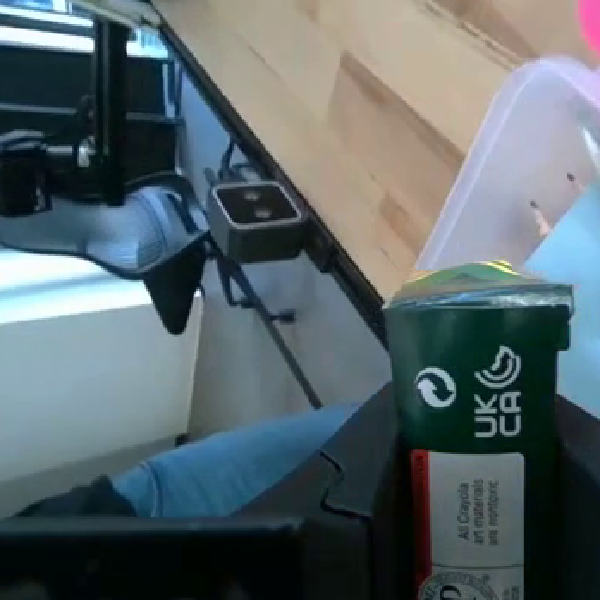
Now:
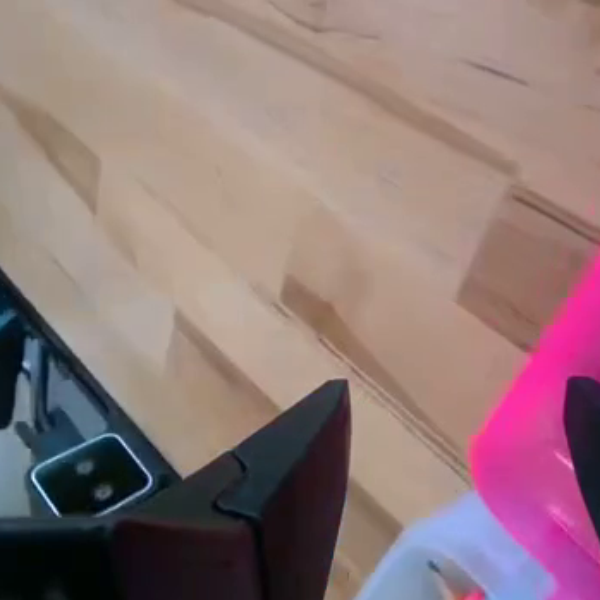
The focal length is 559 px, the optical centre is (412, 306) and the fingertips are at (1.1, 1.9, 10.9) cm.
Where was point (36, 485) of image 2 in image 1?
[216, 197]
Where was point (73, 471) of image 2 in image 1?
[243, 197]
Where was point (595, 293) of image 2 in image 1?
out of view
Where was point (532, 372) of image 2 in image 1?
out of view
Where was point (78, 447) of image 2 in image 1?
[249, 184]
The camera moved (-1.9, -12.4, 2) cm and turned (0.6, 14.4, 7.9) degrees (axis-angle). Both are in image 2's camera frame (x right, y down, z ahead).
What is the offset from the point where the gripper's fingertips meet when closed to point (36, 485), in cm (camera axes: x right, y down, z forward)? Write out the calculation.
Same point in image 1: (216, 197)
Lens distortion: small
Corrected for the turn = (216, 197) rotated by (-0.6, -14.4, -7.9) degrees = (24, 231)
Shift in y = 231 - 485 = -254 px
Pixels from centre = 231 - 306 = -75 px
Depth = (focal length * move down - pixels from centre * move ahead) / shift = (559 * (-12.4) - (-75) * 2) / (-254) = (-6931.6 - (-150)) / (-254) = -6781.6 / (-254) = 26.7 cm
Right of the camera ≈ -18.2 cm
Down from the camera ≈ 8.7 cm
From the fingertips = (right, down, depth) - fingertips = (-18.2, 8.7, 26.7) - (1.1, 1.9, 10.9) = (-19.3, 6.8, 15.8) cm
Between the fingers? no
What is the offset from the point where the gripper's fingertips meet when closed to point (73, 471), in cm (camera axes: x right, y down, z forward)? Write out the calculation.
Same point in image 1: (243, 197)
Lens distortion: small
Corrected for the turn = (243, 197) rotated by (-0.6, -14.4, -7.9) degrees = (59, 228)
Shift in y = 228 - 471 = -243 px
Pixels from centre = 228 - 306 = -78 px
Depth = (focal length * move down - pixels from centre * move ahead) / shift = (559 * (-12.4) - (-78) * 2) / (-243) = (-6931.6 - (-156)) / (-243) = -6775.6 / (-243) = 27.9 cm
Right of the camera ≈ -17.2 cm
Down from the camera ≈ 8.4 cm
From the fingertips = (right, down, depth) - fingertips = (-17.2, 8.4, 27.9) - (1.1, 1.9, 10.9) = (-18.3, 6.5, 17.0) cm
Between the fingers? no
